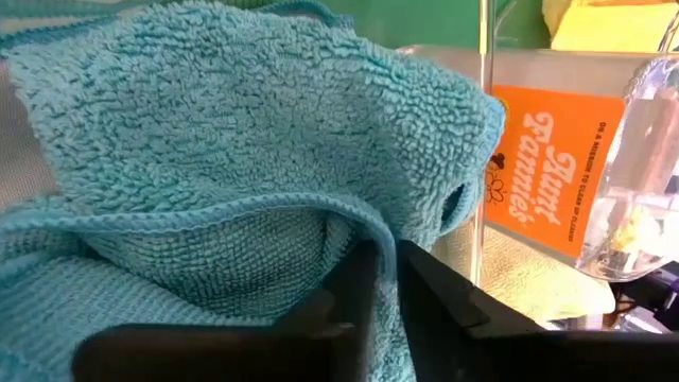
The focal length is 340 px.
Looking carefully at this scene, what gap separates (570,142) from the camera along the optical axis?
0.122 meters

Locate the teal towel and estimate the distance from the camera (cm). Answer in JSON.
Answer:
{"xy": [244, 149], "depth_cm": 10.0}

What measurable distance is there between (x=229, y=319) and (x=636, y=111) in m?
0.140

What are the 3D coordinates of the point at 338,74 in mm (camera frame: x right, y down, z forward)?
(-1, -33, 95)

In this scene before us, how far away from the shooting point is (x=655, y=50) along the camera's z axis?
0.830ft

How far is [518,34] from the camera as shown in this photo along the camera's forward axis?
0.863ft

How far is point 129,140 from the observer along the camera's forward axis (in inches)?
3.58

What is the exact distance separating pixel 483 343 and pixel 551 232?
11.1cm

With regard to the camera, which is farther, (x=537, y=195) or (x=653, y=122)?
(x=537, y=195)

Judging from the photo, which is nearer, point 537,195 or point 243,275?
point 243,275

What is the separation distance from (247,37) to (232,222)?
5.1cm

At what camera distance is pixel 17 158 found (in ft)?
0.323

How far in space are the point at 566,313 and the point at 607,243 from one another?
13.1 cm

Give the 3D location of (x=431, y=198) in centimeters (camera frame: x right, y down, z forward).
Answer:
(2.7, 0.1, 10.4)

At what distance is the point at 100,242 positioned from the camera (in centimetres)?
9.2

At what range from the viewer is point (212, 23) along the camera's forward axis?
9.0cm

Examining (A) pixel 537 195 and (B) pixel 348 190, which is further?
(A) pixel 537 195

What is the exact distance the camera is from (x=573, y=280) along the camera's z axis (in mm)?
227
